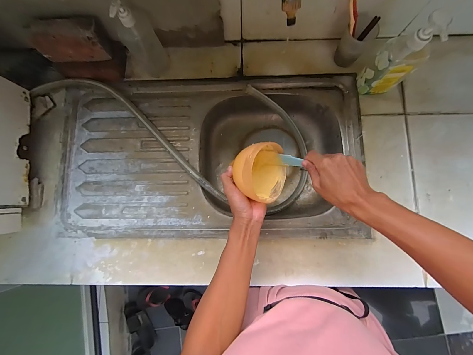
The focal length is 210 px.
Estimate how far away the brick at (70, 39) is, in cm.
47.5
